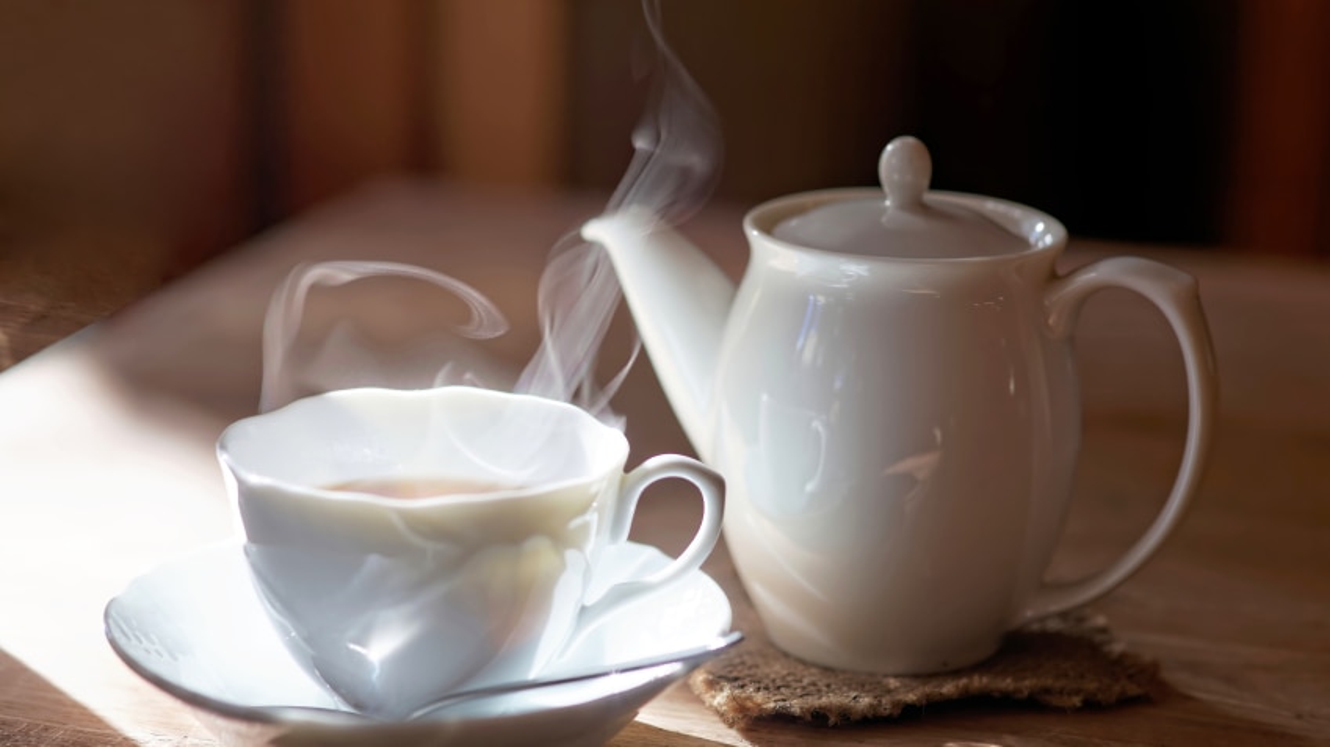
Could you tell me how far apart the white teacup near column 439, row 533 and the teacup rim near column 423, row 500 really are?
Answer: 0.4in.
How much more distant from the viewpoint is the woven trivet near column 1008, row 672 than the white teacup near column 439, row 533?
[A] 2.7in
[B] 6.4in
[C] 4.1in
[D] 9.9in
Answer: [C]
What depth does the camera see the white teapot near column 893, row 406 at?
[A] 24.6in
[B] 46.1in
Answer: [A]
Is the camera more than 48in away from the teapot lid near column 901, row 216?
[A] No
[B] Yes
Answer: [A]
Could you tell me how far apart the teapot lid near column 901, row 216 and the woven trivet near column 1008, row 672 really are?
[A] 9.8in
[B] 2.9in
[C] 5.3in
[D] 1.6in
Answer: [C]
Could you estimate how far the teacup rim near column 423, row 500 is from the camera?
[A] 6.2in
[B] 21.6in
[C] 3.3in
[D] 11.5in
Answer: [B]
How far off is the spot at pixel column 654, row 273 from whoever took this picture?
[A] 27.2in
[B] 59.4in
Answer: [A]
